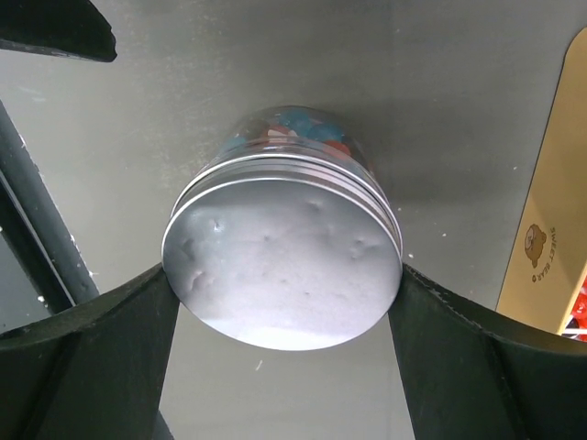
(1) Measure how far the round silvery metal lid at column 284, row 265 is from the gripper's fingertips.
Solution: Distance from the claw tips to the round silvery metal lid at column 284, row 265 is estimated at 34mm.
